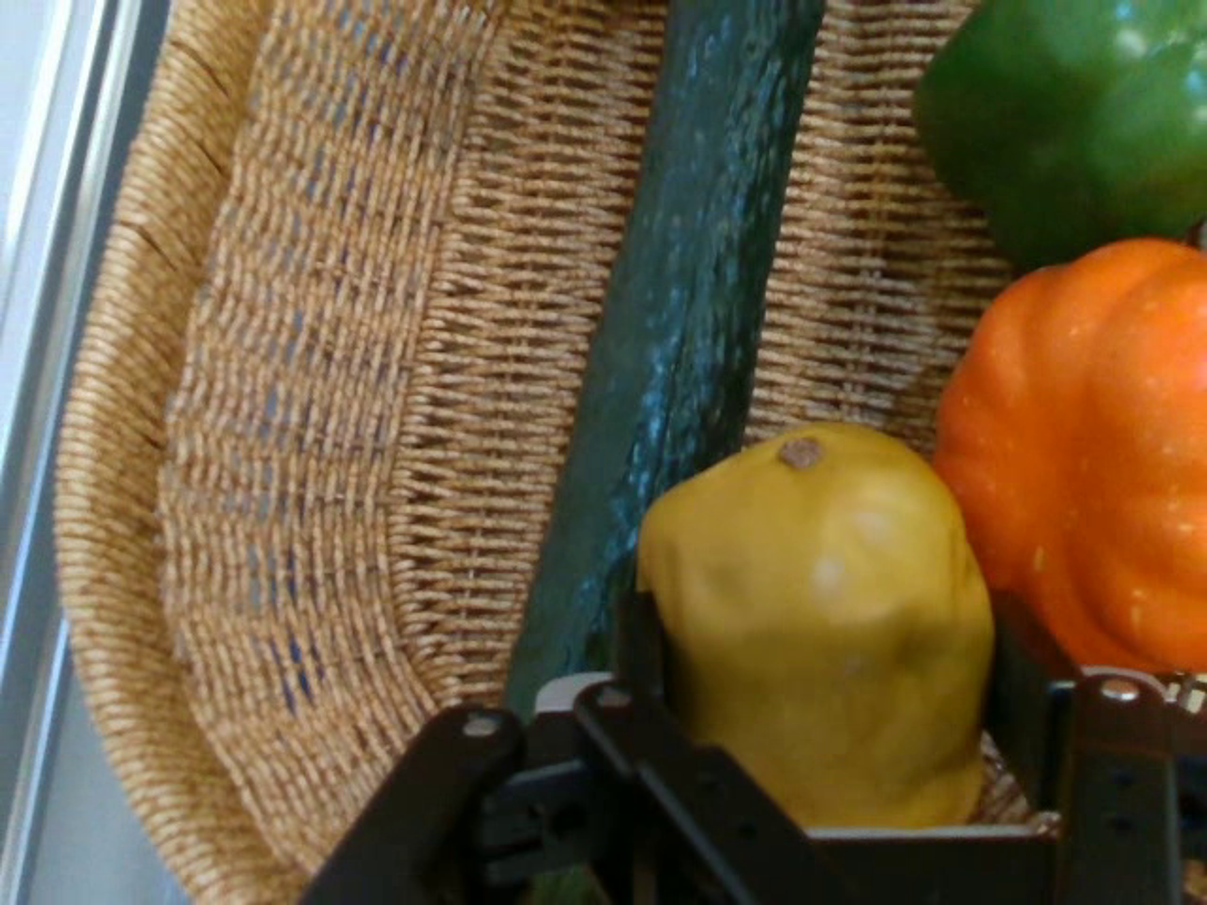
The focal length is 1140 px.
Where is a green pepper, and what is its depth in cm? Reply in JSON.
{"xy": [1062, 108], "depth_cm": 21.8}
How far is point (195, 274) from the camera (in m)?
0.257
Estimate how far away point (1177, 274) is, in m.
0.202
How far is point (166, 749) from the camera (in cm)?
21.8
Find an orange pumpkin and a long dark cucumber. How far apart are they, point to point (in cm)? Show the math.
Orange pumpkin: pixel (1070, 457), depth ≈ 20.7 cm
Long dark cucumber: pixel (664, 400), depth ≈ 23.7 cm
Gap in the image plane ≈ 7.2 cm
Depth gap = 23.7 − 20.7 = 3.0 cm
Distance = √(gap in the image plane² + depth gap²) = √(7.2² + 3.0²) = 7.8 cm
